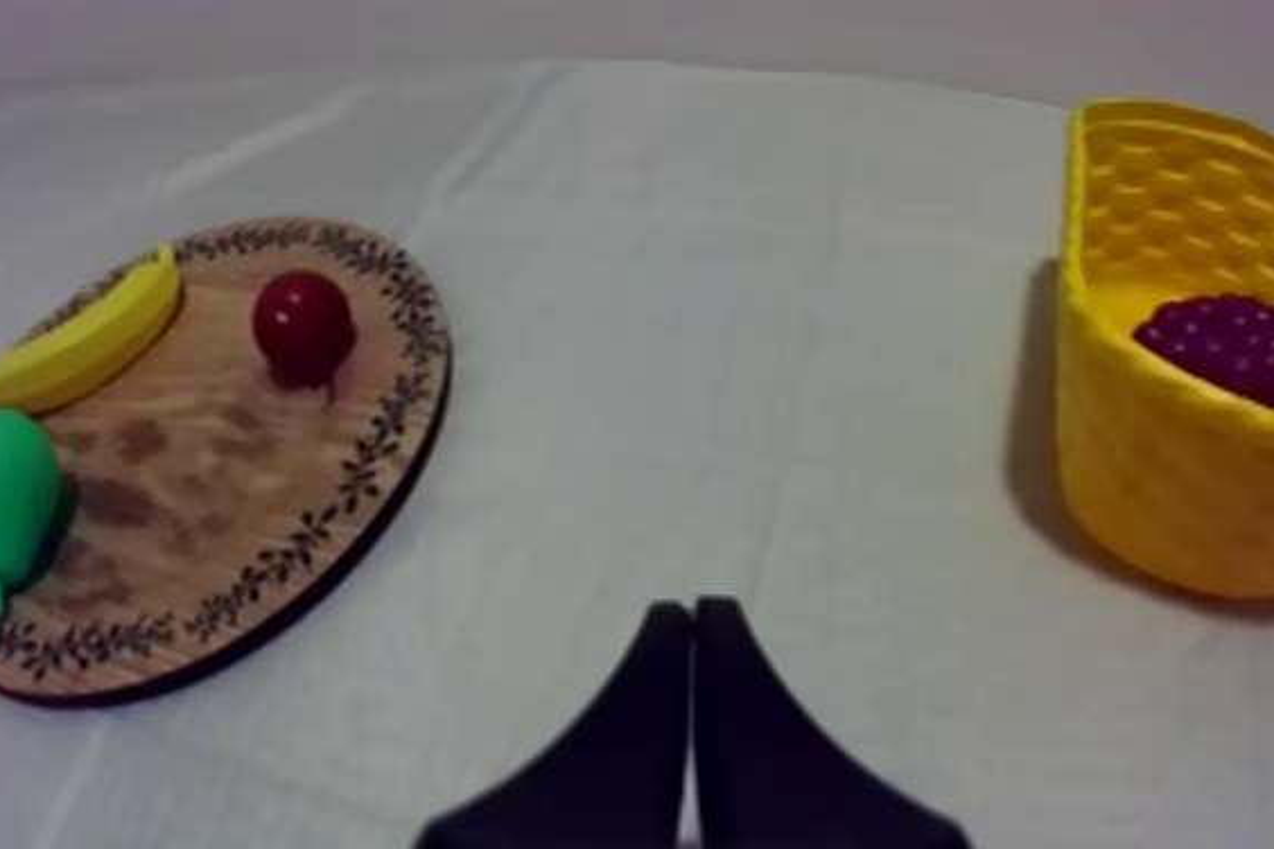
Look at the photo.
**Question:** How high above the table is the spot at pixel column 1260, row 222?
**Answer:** 2.5 inches

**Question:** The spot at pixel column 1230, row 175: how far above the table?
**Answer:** 3.2 inches

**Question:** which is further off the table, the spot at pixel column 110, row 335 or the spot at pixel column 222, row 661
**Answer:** the spot at pixel column 110, row 335

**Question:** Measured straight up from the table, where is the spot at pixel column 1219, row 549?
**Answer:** 1.5 inches

